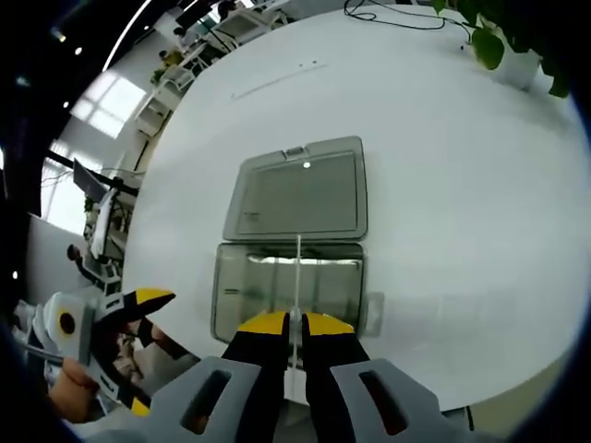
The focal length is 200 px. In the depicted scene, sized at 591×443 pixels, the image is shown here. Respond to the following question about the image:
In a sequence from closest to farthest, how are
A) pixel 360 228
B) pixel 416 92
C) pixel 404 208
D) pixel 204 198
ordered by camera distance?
pixel 360 228
pixel 404 208
pixel 416 92
pixel 204 198

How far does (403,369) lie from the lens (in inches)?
5.27

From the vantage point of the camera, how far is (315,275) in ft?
0.668

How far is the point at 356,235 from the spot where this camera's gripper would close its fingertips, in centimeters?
7.7

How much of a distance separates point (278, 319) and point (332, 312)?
10.4 centimetres

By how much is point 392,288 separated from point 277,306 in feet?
0.422

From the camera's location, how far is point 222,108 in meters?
0.425

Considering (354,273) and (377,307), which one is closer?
(377,307)

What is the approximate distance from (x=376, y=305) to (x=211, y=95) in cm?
72.4

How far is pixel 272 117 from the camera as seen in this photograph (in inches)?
12.26

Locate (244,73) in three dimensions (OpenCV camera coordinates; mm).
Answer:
(-163, -476, 457)

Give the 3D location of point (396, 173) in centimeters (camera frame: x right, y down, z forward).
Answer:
(11.2, -5.9, 19.3)

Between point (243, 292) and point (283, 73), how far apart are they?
0.460 meters

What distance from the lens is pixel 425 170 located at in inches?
7.00

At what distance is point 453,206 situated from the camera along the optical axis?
0.508ft

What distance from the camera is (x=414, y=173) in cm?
18.4

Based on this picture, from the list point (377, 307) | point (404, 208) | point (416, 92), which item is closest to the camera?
point (377, 307)

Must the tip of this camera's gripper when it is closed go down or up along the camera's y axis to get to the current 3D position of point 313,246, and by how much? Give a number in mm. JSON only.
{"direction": "up", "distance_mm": 42}

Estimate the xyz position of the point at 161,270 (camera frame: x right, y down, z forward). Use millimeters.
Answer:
(-301, 101, 351)

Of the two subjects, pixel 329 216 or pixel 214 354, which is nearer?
pixel 329 216

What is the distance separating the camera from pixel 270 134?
30.0 cm

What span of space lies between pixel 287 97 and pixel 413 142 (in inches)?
9.71

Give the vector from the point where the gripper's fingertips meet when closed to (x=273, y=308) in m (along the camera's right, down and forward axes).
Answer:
(-0.030, 0.036, 0.088)

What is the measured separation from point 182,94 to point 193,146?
3.485 meters

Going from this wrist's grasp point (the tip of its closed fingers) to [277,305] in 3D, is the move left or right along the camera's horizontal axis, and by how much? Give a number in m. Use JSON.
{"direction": "left", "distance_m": 0.026}

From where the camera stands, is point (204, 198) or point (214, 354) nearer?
point (214, 354)

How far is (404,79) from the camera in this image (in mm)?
215
